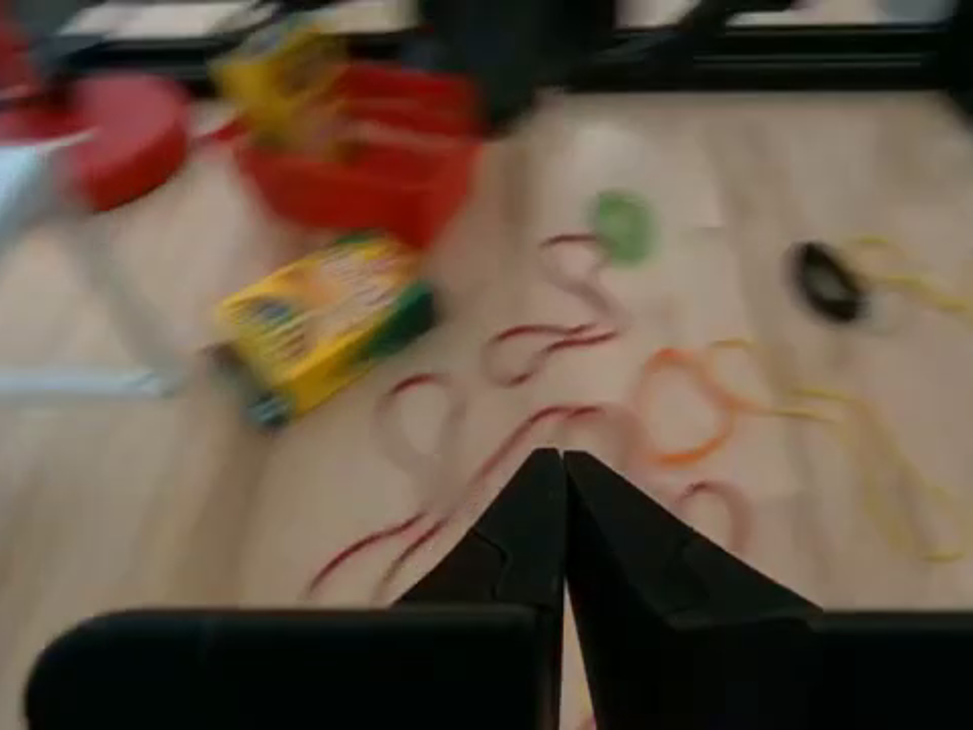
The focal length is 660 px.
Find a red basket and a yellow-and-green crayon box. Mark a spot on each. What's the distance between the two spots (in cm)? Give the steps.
Red basket: pixel (398, 189), depth ≈ 36.0 cm
Yellow-and-green crayon box: pixel (333, 313), depth ≈ 33.8 cm
Difference in the image plane ≈ 7.6 cm
Depth difference = 36.0 − 33.8 = 2.2 cm
Distance = √(difference in the image plane² + depth difference²) = √(7.6² + 2.2²) = 7.9 cm
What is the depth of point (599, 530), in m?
0.077
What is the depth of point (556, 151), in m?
0.470
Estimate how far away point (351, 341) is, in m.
0.328
